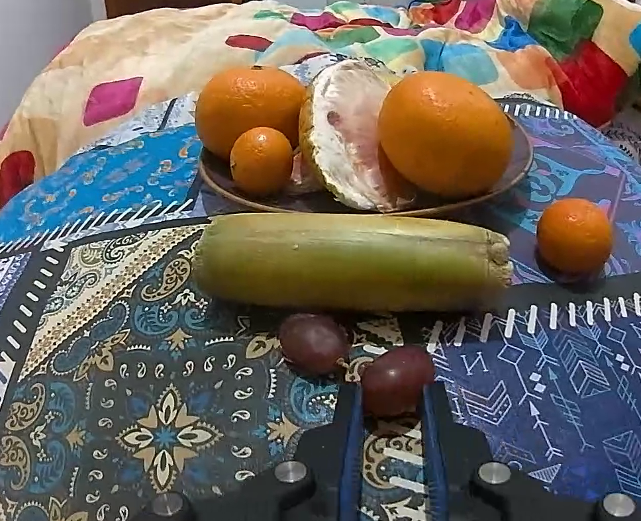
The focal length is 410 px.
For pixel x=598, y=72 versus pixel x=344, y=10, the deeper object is pixel x=344, y=10.
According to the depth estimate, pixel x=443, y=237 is 133 mm from the camera.
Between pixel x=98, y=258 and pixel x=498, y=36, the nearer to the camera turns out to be pixel x=98, y=258.
